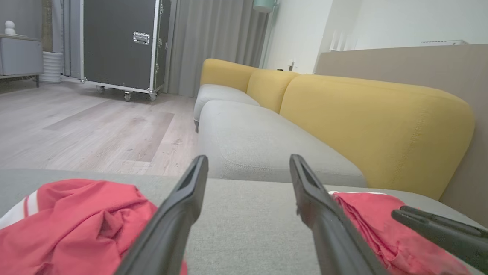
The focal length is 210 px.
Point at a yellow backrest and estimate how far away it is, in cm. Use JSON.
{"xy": [398, 126], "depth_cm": 71.8}
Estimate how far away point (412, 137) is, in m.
0.68
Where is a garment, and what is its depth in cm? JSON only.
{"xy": [60, 250], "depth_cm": 16.3}
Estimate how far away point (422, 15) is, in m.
1.25
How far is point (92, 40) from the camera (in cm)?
203.0
